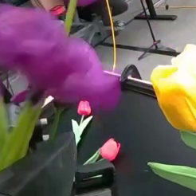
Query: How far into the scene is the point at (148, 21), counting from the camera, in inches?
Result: 129.7 in
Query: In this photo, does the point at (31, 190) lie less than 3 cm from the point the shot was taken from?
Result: No
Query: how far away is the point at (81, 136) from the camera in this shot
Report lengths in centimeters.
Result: 68.3 cm
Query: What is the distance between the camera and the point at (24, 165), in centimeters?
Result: 7.7 cm
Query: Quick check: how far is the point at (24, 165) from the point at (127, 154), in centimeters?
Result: 50.1 cm
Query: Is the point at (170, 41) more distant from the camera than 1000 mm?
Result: Yes
